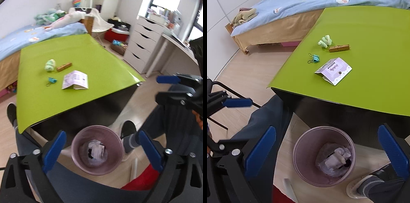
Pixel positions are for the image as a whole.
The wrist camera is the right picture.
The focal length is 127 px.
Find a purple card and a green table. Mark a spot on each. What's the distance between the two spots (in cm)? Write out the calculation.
Purple card: pixel (333, 71), depth: about 29.2 cm
Green table: pixel (387, 60), depth: about 29.2 cm
Gap in the image plane: about 14.5 cm
Depth gap = 29.2 - 29.2 = 0.0 cm
Distance = sqrt(gap in the image plane^2 + depth gap^2) = sqrt(14.5^2 + 0.0^2) = 14.5 cm
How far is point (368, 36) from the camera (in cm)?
36.8
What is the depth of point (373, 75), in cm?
27.5
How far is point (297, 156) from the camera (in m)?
0.393
